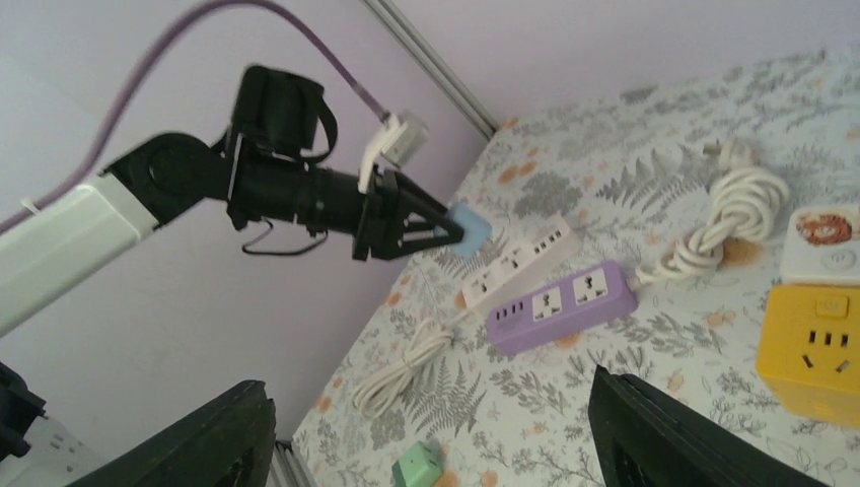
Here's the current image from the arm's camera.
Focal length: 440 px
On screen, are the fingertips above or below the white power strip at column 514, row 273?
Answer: below
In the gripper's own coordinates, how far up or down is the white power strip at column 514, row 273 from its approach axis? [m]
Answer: 0.183 m down
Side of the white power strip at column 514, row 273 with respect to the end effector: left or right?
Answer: right
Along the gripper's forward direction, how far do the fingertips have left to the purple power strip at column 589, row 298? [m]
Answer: 0.296 m
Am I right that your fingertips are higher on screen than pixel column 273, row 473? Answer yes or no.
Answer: yes
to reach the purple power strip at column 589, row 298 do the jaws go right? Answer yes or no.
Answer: yes
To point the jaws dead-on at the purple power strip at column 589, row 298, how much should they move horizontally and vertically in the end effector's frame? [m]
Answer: 0.145 m right and 0.157 m down
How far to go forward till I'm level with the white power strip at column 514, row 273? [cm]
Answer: 39.4 cm
